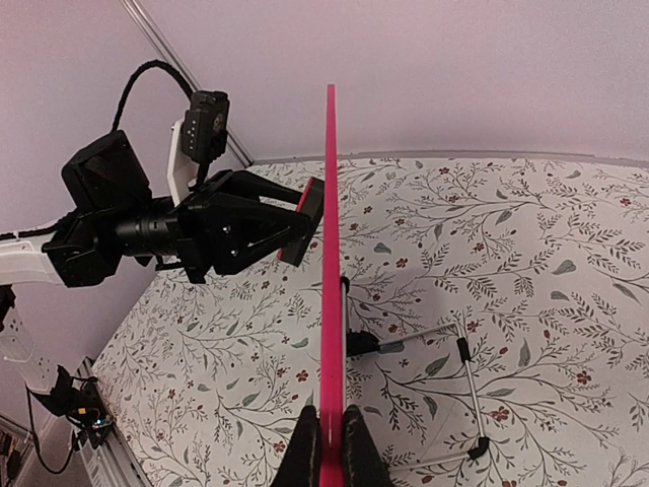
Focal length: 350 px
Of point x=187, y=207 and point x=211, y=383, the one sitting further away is point x=211, y=383.
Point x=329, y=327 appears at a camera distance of 106 millimeters.
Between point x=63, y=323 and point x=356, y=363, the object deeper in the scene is point x=63, y=323.
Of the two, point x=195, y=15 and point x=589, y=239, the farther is point x=195, y=15.
